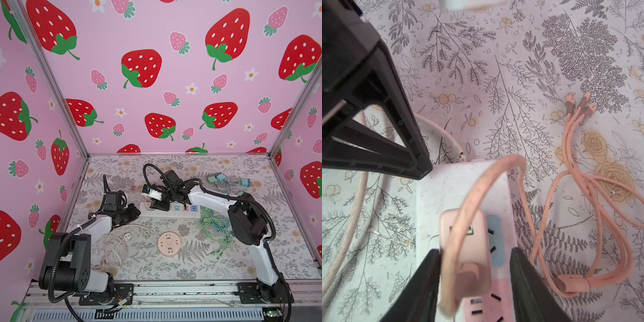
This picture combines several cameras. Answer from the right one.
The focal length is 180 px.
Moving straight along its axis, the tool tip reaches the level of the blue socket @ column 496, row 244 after 1.4 inches.
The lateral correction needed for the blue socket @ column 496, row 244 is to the right.
